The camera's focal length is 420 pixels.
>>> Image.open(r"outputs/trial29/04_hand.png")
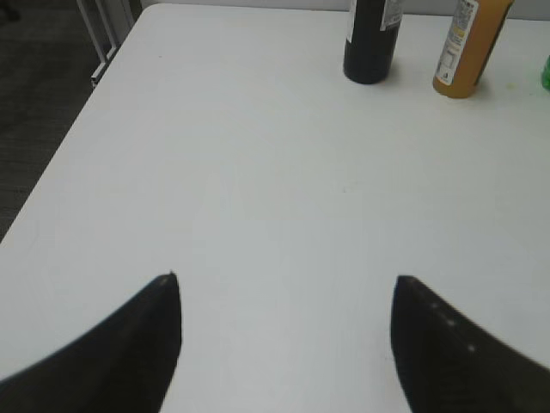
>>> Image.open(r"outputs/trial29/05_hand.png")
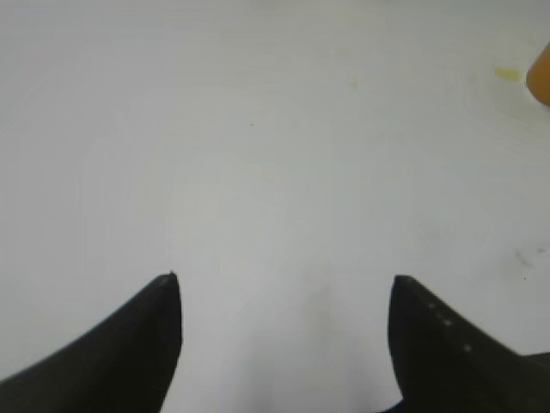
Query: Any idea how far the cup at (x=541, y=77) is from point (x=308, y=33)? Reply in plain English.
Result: Straight-line distance, the cup at (x=541, y=77) to point (x=308, y=33): 211 mm.
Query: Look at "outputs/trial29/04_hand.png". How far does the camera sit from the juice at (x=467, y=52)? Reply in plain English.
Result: The depth at the juice at (x=467, y=52) is 468 mm.
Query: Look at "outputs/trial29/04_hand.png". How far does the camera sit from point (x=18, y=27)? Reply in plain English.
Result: Relative to the camera, point (x=18, y=27) sits at a depth of 1934 mm.
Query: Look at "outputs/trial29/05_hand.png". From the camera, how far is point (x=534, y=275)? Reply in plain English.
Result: The depth of point (x=534, y=275) is 332 mm.
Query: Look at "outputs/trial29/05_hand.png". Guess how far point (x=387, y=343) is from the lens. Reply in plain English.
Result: Looking through the camera, point (x=387, y=343) is about 313 mm away.
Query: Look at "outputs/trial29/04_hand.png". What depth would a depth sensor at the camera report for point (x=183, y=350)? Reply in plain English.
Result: Point (x=183, y=350) appears at a camera distance of 320 mm.
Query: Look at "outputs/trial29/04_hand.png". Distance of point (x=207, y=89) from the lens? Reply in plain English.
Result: Looking through the camera, point (x=207, y=89) is about 527 mm away.
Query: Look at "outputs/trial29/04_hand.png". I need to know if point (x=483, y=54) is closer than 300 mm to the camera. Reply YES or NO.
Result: NO
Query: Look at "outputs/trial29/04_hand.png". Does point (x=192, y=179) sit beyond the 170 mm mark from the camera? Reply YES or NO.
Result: YES
